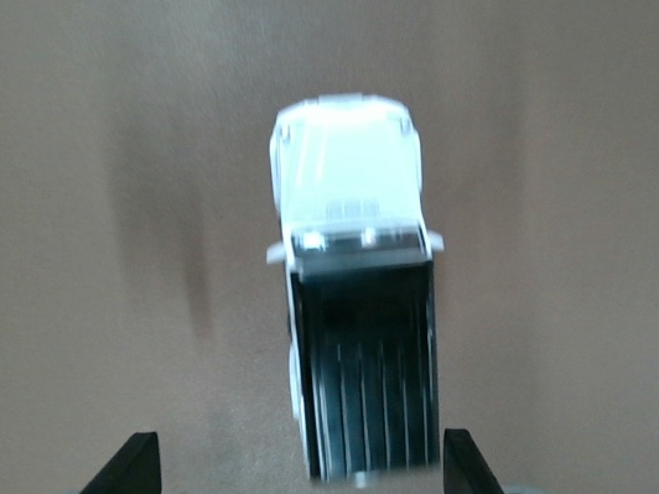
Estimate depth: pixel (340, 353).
about 13.7 centimeters

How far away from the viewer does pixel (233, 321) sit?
about 19.3 centimeters

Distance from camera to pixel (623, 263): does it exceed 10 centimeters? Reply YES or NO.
YES

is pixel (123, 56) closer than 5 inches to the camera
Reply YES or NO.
NO

